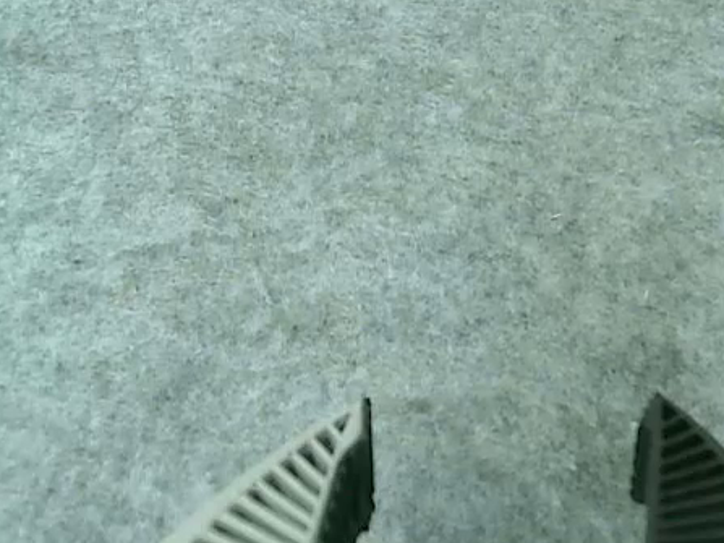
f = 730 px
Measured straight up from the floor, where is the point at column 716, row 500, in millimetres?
approx. 85 millimetres
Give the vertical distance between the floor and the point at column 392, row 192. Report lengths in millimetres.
approx. 0 millimetres
